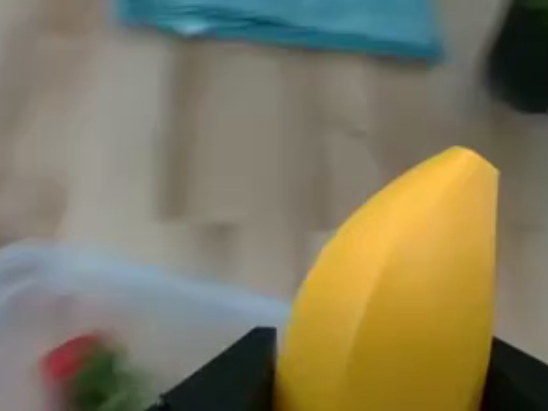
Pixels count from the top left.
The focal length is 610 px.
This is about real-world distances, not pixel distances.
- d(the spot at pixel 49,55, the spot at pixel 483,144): 292 mm
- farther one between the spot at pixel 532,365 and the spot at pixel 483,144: The spot at pixel 483,144
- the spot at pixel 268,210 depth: 359 mm
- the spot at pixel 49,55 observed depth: 400 mm
